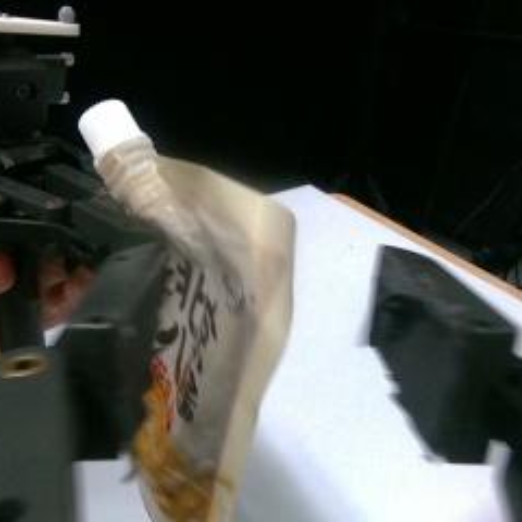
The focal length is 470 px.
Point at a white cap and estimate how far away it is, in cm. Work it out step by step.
Location: (109, 127)
Opposite edges: (86, 138), (130, 115)
Span in pixels = √((130 − 86)² + (138 − 115)²) = 50 px
Physical span ≈ 1.6 cm
Distance from the camera = focal length × physical span ÷ span in pixels = 470 × 1.6 ÷ 50 = 15.0 cm
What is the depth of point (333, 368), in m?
0.430
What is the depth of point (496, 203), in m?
1.551
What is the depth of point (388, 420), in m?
0.380
